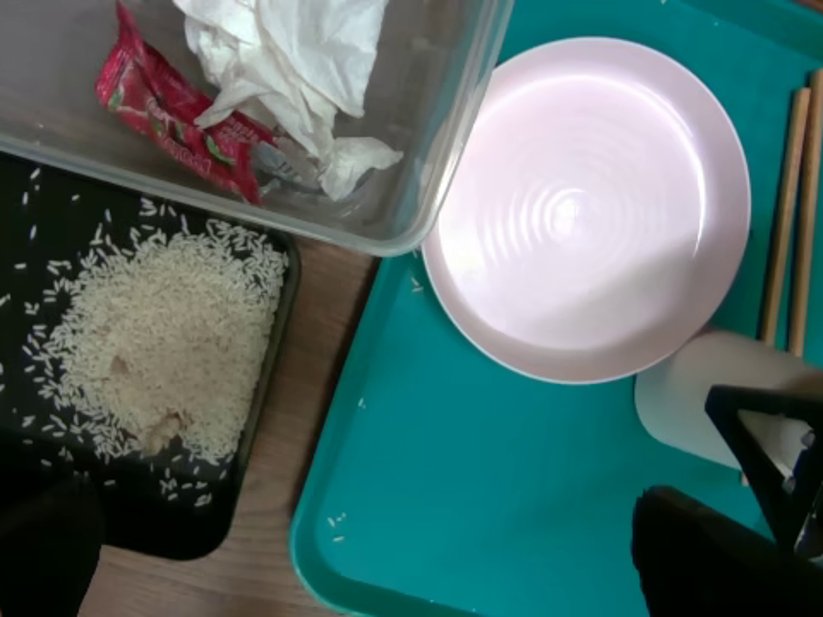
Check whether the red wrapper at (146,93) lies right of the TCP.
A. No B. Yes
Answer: A
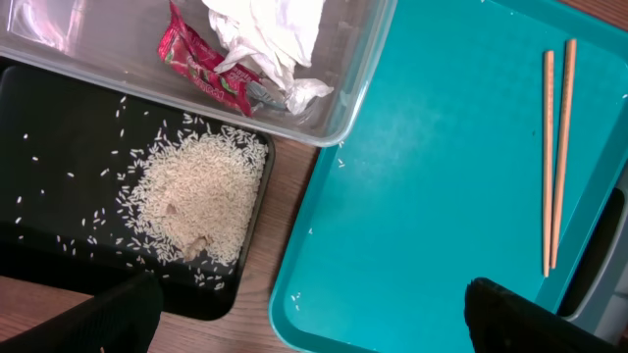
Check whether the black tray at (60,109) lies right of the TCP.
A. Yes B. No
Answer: B
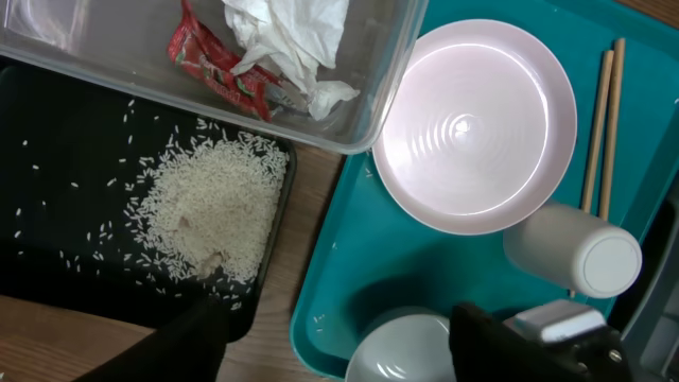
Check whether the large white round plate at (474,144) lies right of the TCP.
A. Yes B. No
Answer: A
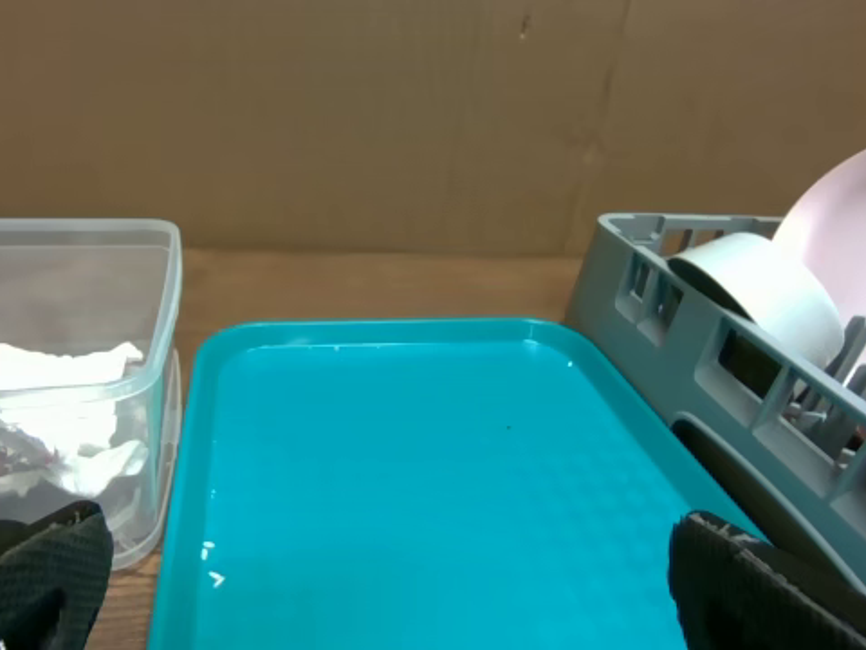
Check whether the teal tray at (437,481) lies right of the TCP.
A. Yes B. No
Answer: A
